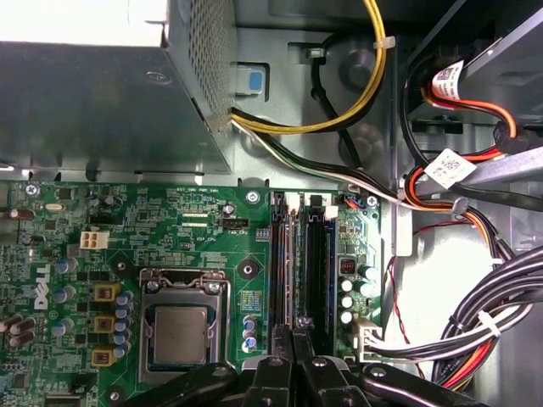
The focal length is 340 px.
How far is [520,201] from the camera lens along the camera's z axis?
5.60 inches

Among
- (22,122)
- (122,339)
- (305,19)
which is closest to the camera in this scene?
(22,122)

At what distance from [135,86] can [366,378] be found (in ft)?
0.325

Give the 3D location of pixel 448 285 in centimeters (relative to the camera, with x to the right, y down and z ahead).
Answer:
(11.7, 5.1, 22.0)

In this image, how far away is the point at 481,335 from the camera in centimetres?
14.9

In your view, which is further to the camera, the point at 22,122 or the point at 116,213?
the point at 116,213

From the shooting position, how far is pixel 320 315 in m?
0.189

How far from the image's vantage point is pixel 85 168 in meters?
0.205

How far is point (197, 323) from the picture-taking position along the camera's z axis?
7.61 inches

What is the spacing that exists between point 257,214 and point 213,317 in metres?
0.066

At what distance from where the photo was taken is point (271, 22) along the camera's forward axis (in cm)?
21.8

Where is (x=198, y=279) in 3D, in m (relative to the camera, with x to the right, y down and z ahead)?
(-0.042, 0.042, 0.198)

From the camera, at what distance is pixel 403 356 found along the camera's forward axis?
6.38 inches

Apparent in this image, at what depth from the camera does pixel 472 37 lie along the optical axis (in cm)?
14.8

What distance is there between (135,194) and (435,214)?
19.1 cm

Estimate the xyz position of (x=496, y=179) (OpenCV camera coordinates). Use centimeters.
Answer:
(8.3, -1.1, 12.2)

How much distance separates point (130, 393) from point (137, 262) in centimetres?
7.6

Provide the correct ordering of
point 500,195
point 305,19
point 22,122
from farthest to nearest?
1. point 305,19
2. point 500,195
3. point 22,122

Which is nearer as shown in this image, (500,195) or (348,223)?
(500,195)

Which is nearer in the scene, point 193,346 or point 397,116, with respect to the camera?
point 193,346

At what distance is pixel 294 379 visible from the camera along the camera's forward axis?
97mm

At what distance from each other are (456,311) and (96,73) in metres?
0.177

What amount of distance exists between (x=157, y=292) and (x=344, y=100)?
0.552ft
